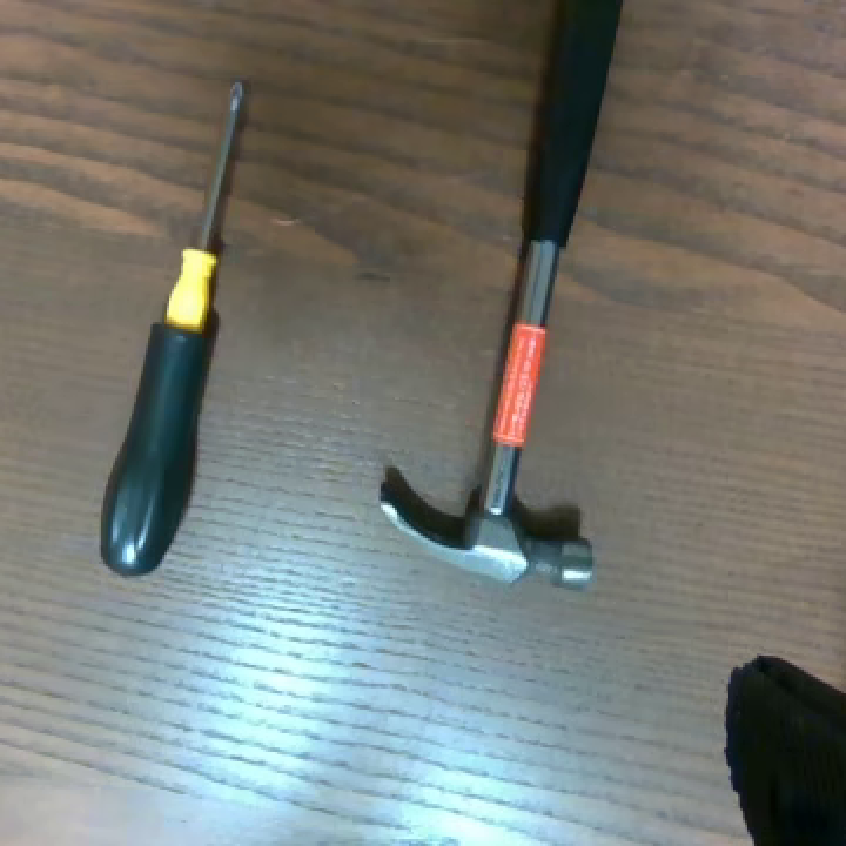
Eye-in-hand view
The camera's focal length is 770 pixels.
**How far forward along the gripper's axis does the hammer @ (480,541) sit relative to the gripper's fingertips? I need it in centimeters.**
11.9 cm.

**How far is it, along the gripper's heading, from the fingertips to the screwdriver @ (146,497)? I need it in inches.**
4.8 in.

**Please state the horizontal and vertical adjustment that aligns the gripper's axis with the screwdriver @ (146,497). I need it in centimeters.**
6.2 cm left and 4.7 cm down.

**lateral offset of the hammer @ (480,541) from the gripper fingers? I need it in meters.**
0.037 m right.

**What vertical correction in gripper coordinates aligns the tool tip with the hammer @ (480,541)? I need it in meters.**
0.060 m down.

